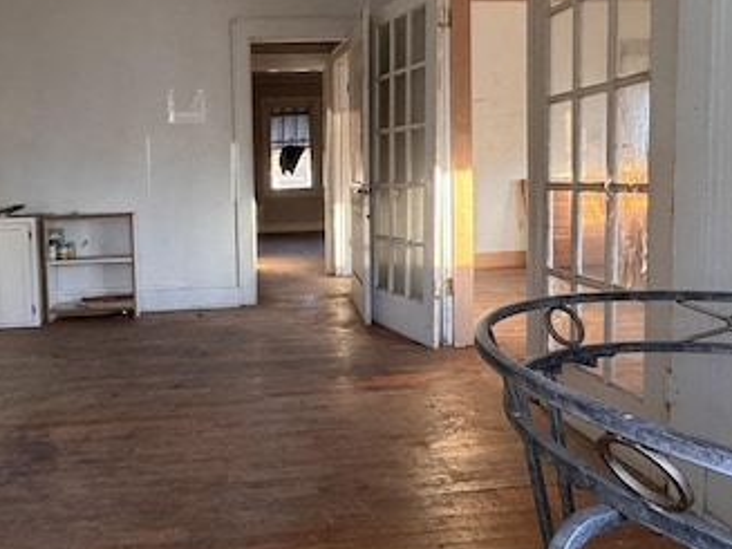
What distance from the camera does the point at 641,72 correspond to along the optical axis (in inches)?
86.2

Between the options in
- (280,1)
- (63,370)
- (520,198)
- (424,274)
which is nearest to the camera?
(63,370)

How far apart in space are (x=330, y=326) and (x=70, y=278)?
2.06 metres

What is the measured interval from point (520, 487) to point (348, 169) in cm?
413

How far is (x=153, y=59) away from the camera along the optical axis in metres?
4.44

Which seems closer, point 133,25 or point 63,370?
point 63,370

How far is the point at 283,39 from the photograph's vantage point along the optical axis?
4.71 metres

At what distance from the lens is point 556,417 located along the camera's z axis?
3.72 ft

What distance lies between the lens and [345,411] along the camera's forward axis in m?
2.86

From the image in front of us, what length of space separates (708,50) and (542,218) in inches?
40.2

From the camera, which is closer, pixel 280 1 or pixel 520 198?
pixel 280 1

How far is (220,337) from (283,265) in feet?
10.3

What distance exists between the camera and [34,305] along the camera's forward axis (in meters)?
4.13

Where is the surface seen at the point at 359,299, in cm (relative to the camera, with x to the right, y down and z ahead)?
(-9, 16, 468)

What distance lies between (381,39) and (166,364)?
2.56 m

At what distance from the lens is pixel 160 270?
15.4 ft

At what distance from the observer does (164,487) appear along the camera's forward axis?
2.11 m

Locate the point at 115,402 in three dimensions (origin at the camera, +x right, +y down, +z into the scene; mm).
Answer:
(-1182, 596, 2846)

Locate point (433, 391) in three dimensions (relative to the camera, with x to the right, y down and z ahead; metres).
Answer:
(0.28, 0.54, 3.17)

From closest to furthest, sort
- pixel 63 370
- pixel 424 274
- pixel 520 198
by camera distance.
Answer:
pixel 63 370, pixel 424 274, pixel 520 198

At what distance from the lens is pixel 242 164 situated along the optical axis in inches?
186

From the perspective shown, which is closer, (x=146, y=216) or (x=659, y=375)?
(x=659, y=375)

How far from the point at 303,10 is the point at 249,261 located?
6.53 feet
